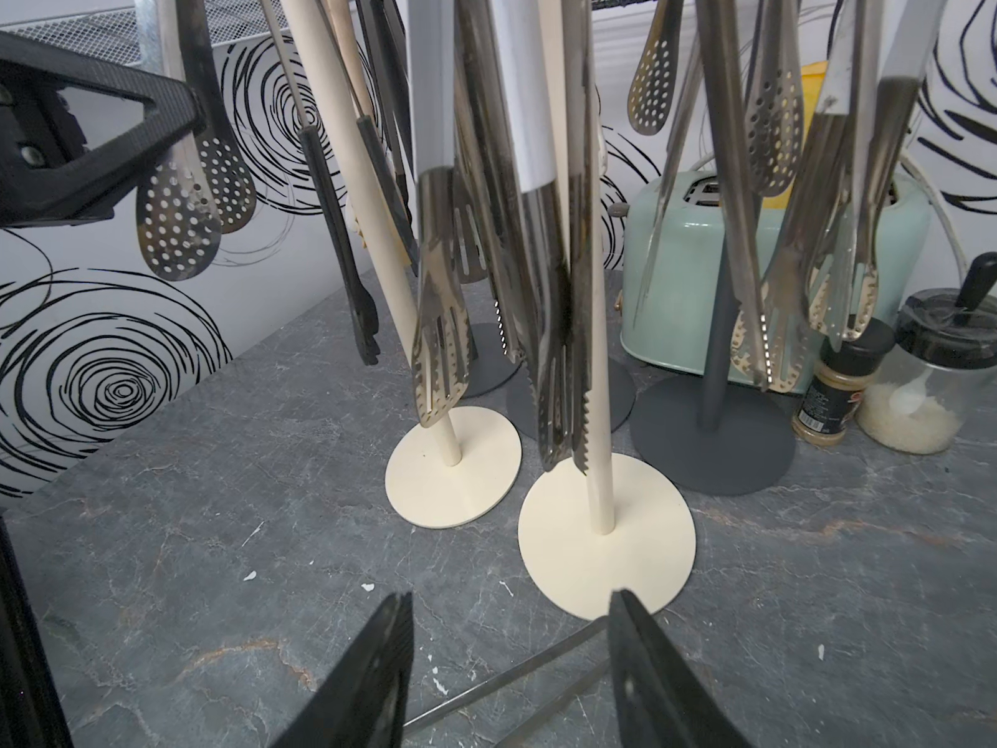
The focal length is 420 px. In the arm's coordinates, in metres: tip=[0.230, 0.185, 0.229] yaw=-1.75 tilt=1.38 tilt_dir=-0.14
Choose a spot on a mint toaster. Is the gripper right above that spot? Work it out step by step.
Mint toaster: at (670, 292)
Where the gripper would land: below the image
Offset right in the image ≈ 0.126 m
Offset up in the image ≈ 0.312 m
Image right, in the arm's axes = (cos(yaw), sin(yaw)) = (cos(-1.75), sin(-1.75)) = (-0.178, -0.984)
Image up, in the arm's axes = (-sin(yaw), cos(yaw)) = (0.984, -0.178)
Move = offset right · image right + offset up · image up = 0.126 · (-0.178, -0.984) + 0.312 · (0.984, -0.178) = (0.285, -0.180) m
Goal = tip + move = (0.230, 0.185) + (0.285, -0.180) = (0.515, 0.005) m
Length of the move = √(0.285² + (-0.180)²) = 0.337 m
Lined up (within 0.02 m)? 0.337 ≥ 0.02, so no
